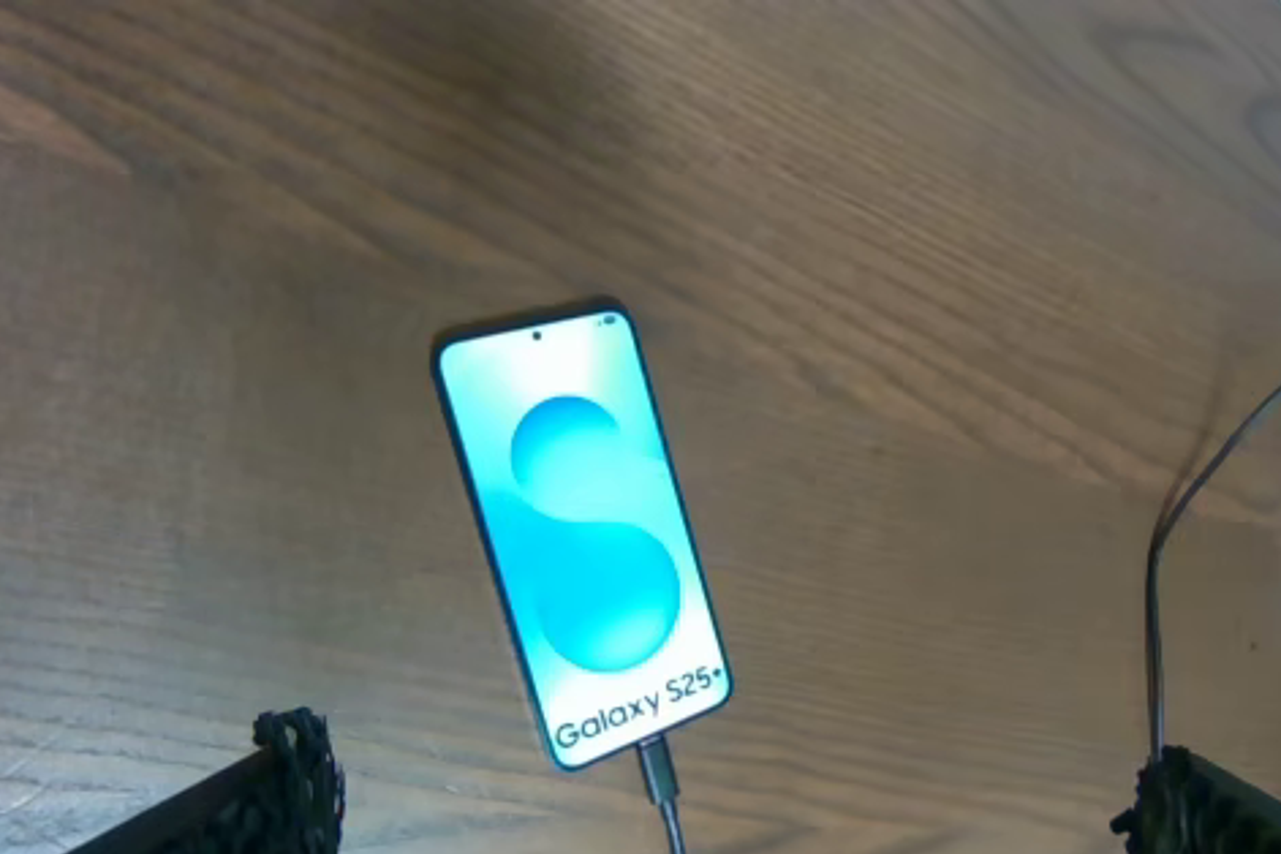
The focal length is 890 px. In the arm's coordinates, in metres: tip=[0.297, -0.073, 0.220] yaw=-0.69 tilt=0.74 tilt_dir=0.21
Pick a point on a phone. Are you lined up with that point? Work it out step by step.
Phone: at (586, 534)
Going straight down, the gripper lands at: (394, 648)
Gap right in the image ≈ 0.061 m
Gap up in the image ≈ 0.039 m
Image right, in the arm's axes = (cos(yaw), sin(yaw)) = (cos(-0.69), sin(-0.69)) = (0.771, -0.637)
Image up, in the arm's axes = (-sin(yaw), cos(yaw)) = (0.637, 0.771)
Move = gap right * image right + gap up * image up = 0.061 * (0.771, -0.637) + 0.039 * (0.637, 0.771) = (0.072, -0.009) m
Target = tip + move = (0.297, -0.073) + (0.072, -0.009) = (0.369, -0.082) m
Distance to move = sqrt(0.072^2 + (-0.009)^2) = 0.073 m
Lined up (within 0.02 m)? 0.073 >= 0.02, so no
